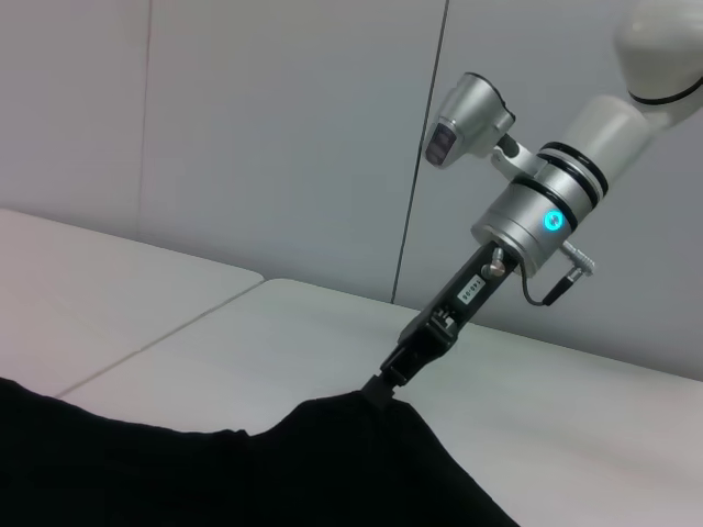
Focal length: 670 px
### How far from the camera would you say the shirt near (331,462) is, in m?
Around 0.454 m.

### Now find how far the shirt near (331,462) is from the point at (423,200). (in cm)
They're about 45.8 cm apart.

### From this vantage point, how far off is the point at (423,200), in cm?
84.2 cm or so.

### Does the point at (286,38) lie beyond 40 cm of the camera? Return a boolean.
true

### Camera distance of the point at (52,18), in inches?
The point at (52,18) sits about 35.6 in away.

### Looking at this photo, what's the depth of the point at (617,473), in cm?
Approximately 52.8 cm.

